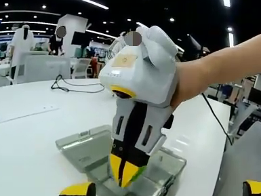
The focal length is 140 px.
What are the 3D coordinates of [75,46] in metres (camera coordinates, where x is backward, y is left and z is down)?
(-3.765, 1.654, -1.507)

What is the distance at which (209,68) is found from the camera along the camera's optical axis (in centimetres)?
18.1

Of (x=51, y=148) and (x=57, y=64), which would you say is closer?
(x=51, y=148)

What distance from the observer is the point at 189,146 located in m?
0.390

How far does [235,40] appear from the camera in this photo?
3556 mm

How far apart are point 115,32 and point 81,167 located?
5866 mm

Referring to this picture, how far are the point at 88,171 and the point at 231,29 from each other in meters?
4.780

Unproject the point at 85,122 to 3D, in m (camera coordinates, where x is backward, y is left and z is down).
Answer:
(-0.444, 0.148, 0.075)

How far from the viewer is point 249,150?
0.243m

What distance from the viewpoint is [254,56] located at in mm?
162

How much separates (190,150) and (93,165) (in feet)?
0.941

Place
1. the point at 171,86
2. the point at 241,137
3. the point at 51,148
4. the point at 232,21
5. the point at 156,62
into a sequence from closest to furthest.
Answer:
the point at 156,62 → the point at 171,86 → the point at 51,148 → the point at 241,137 → the point at 232,21

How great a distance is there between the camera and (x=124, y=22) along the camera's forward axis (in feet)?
16.654

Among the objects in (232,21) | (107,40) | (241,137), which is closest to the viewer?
(241,137)

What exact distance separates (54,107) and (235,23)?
443.3cm

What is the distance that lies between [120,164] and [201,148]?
1.047ft

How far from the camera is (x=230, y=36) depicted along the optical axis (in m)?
3.528

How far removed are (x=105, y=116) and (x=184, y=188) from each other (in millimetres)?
373

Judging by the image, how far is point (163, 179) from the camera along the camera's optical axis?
24.5 cm

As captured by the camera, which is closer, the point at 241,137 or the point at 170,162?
the point at 170,162

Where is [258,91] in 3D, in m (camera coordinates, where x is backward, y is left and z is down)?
(-2.213, -2.754, -0.285)

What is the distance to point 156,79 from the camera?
0.436 ft

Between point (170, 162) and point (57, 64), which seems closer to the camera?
point (170, 162)
